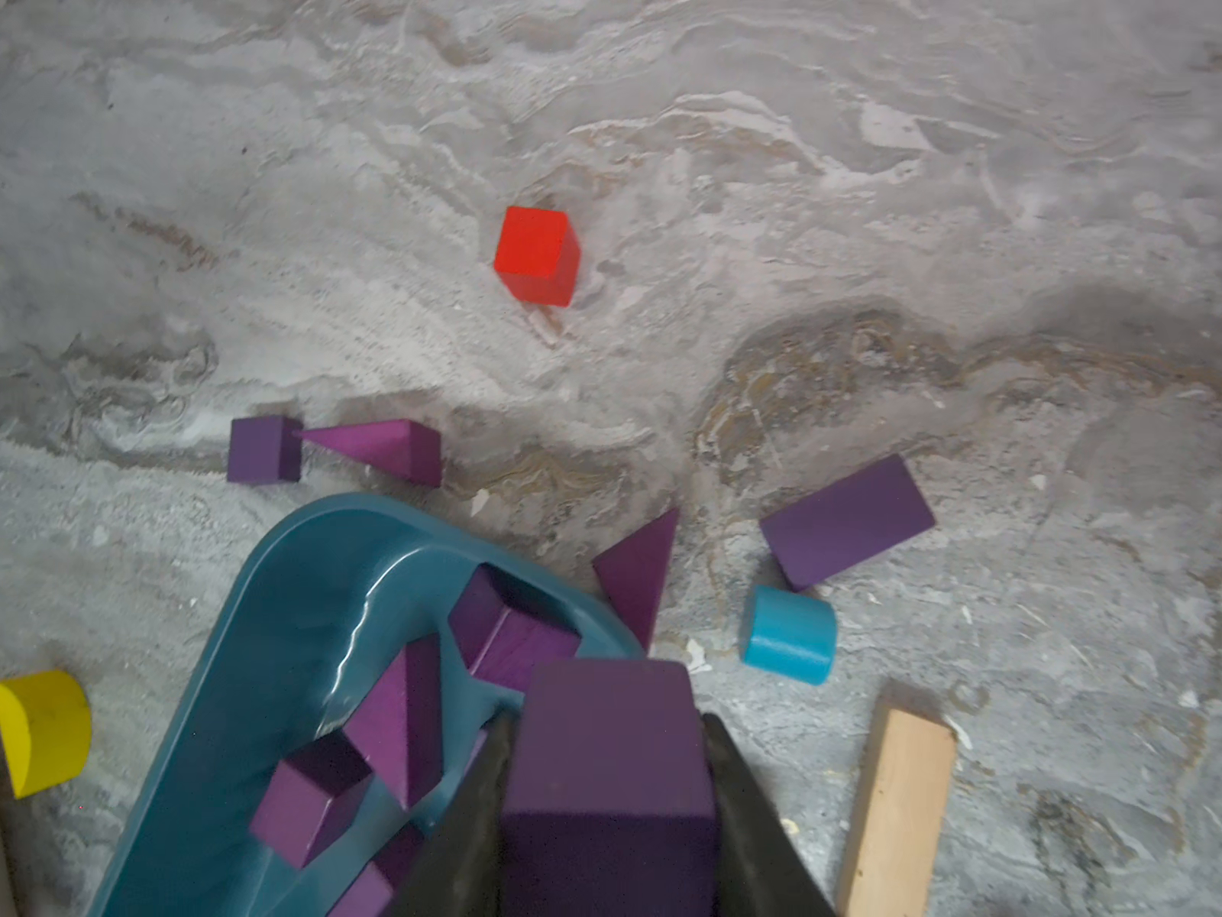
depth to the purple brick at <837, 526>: 0.205 meters
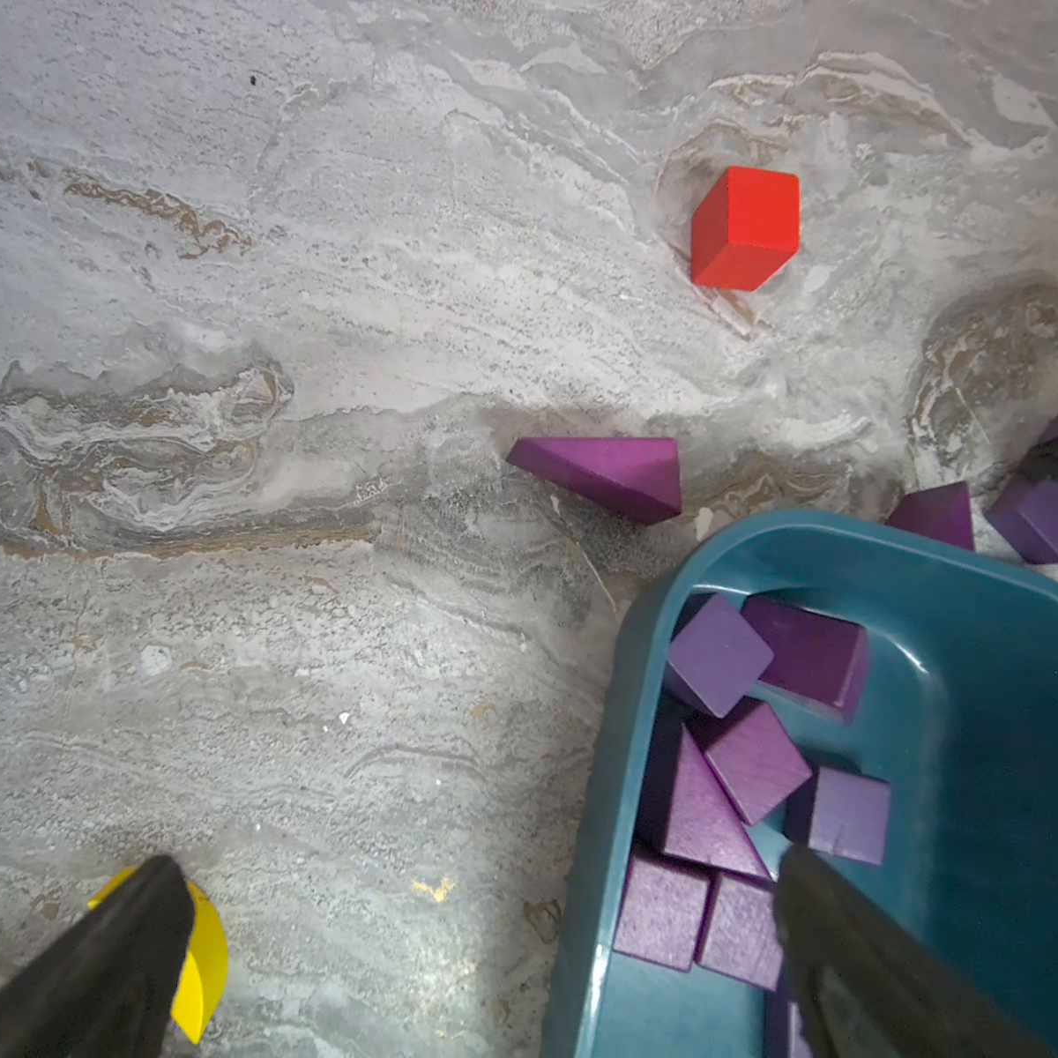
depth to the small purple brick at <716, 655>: 0.201 meters
